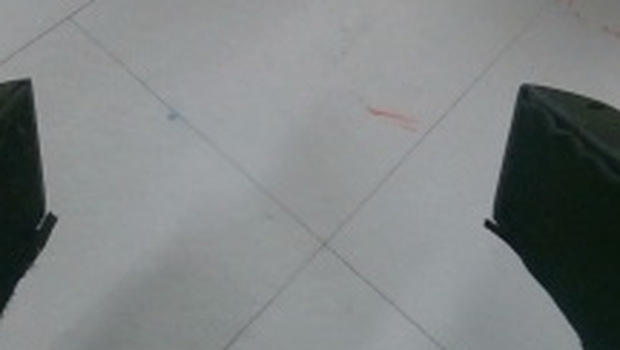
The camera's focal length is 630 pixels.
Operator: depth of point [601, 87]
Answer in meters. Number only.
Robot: 0.189
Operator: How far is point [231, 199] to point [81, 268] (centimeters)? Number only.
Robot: 3.8
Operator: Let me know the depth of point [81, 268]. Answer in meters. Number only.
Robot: 0.134
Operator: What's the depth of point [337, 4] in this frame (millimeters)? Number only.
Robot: 185
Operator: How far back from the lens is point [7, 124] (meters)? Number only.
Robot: 0.086
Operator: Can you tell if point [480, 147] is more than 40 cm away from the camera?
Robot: no
